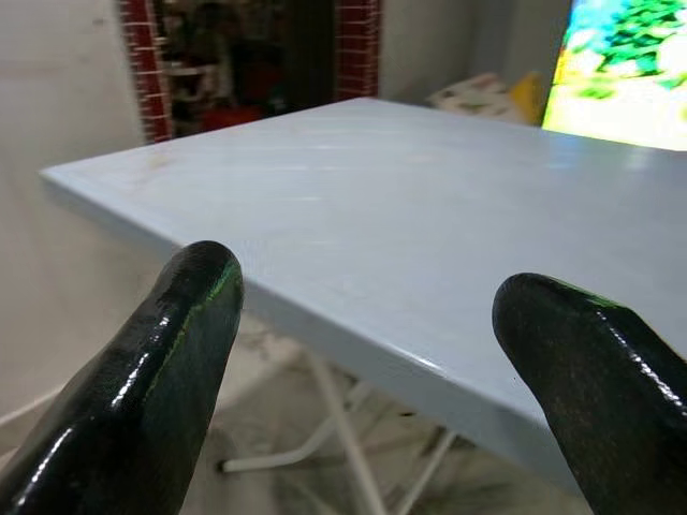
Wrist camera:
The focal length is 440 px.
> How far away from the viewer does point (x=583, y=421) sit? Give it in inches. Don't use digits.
Three inches.
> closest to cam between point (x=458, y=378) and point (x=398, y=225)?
Point (x=458, y=378).
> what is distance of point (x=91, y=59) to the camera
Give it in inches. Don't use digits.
Thirty-seven inches.
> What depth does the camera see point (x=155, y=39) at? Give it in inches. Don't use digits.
Thirty-nine inches.
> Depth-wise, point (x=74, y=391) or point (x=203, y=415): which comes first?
Point (x=74, y=391).
